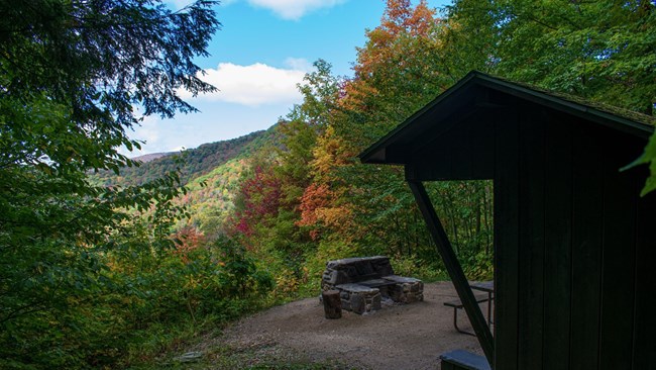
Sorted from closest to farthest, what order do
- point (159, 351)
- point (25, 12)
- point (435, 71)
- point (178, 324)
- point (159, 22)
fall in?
1. point (25, 12)
2. point (159, 22)
3. point (159, 351)
4. point (178, 324)
5. point (435, 71)

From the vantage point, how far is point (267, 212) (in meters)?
17.0

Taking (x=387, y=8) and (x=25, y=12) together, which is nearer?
(x=25, y=12)

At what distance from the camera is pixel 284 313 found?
24.8 feet

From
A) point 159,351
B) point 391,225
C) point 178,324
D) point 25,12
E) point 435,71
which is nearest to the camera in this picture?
point 25,12

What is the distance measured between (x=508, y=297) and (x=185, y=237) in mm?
3611

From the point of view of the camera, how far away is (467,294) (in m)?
3.10

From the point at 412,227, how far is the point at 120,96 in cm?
890

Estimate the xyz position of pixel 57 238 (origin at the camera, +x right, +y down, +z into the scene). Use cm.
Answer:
(-239, 47, 336)

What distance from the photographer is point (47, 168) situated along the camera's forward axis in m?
3.21

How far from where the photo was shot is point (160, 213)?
5.86 meters

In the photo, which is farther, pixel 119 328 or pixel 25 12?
pixel 119 328

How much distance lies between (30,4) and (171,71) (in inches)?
59.2

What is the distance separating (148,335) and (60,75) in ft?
15.0

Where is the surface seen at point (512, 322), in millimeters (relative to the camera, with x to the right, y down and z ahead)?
(1327, 993, 2748)

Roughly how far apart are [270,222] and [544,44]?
1217 cm

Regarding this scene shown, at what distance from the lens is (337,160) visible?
488 inches

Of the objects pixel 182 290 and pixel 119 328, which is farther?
pixel 182 290

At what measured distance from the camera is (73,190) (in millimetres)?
3281

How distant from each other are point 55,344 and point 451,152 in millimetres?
4795

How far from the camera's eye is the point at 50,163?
3270mm

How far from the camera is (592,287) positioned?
233cm

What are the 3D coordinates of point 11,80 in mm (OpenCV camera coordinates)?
(-2758, -911, 3324)
